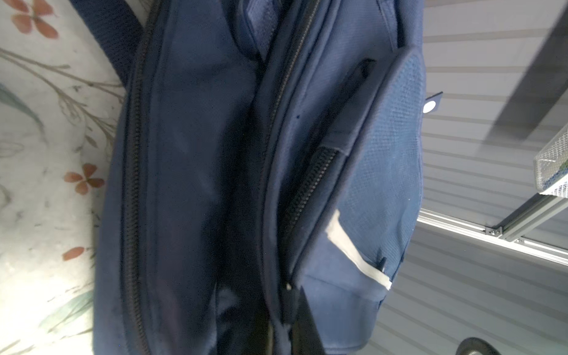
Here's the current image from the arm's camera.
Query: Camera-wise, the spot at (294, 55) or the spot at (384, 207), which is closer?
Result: spot at (294, 55)
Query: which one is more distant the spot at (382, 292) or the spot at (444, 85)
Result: spot at (444, 85)
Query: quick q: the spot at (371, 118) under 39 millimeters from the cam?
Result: No.
